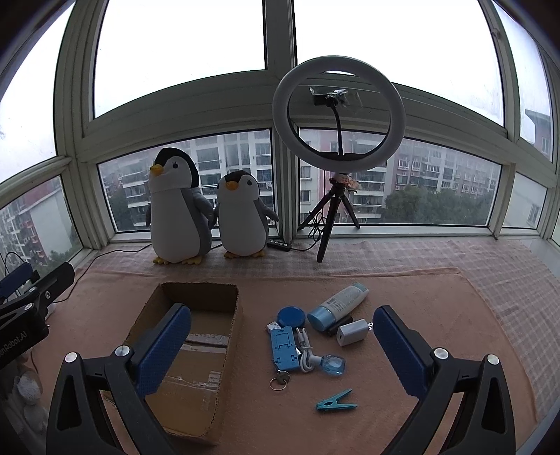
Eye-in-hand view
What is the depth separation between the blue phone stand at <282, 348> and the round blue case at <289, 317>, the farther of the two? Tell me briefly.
56 mm behind.

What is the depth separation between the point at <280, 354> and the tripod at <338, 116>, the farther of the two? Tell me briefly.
73 mm behind.

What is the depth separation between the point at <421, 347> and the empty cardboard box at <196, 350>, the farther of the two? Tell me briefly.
243 mm behind.

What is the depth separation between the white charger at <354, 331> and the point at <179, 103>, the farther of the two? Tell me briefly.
103 mm behind.

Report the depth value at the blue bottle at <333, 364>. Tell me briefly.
It's roughly 274 mm from the lens.

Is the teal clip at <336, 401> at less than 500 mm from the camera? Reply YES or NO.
YES

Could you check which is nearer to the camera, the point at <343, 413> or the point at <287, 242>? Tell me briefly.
The point at <343, 413>, it seems.

